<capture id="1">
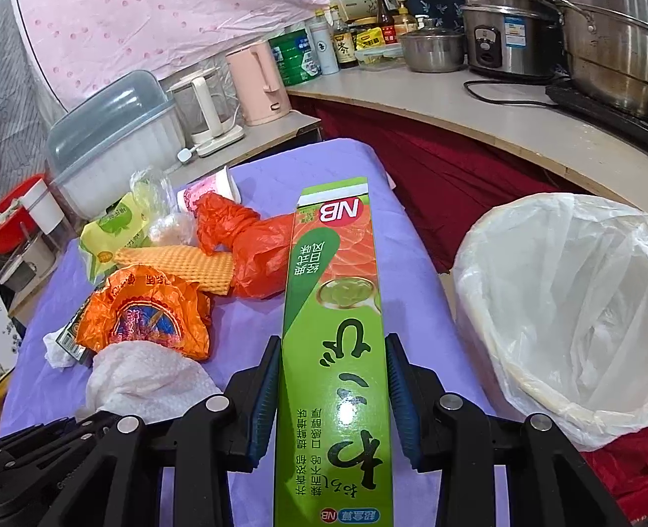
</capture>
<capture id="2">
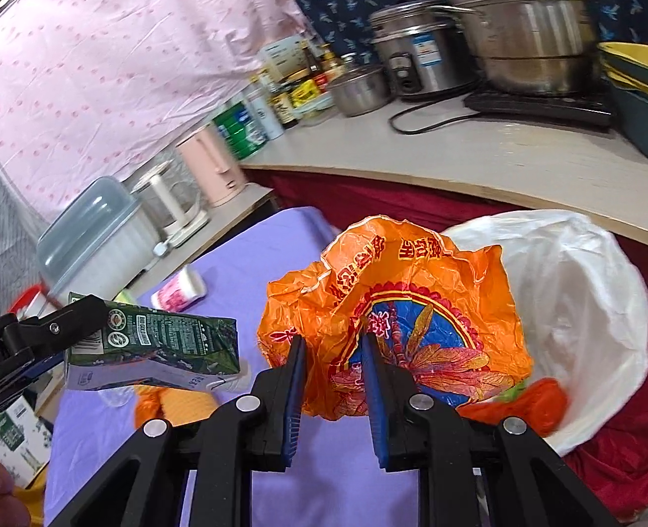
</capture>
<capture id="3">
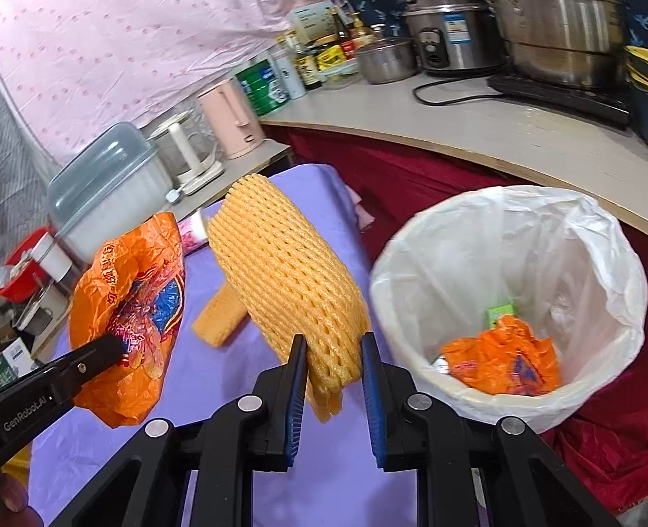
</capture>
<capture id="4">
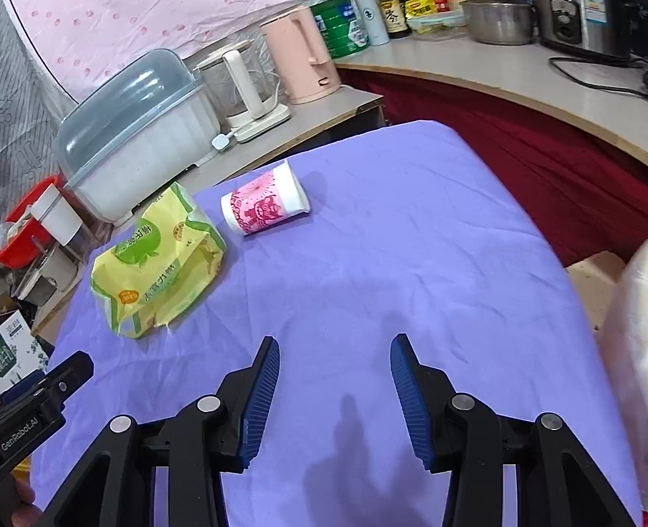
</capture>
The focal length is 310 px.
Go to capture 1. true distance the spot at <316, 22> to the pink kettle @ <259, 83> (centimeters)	46.7
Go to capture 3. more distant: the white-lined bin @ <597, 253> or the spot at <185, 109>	spot at <185, 109>
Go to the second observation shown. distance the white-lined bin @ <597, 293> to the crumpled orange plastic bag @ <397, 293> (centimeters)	21.8
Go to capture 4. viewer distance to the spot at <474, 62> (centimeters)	43.4
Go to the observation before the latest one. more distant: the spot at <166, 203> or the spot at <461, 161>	spot at <166, 203>
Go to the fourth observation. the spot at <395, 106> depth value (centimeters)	72.1
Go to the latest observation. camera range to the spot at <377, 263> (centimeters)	25.6
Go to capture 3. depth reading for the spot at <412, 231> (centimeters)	31.6
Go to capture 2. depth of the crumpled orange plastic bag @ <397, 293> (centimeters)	12.3
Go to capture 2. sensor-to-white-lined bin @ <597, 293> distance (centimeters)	18.9
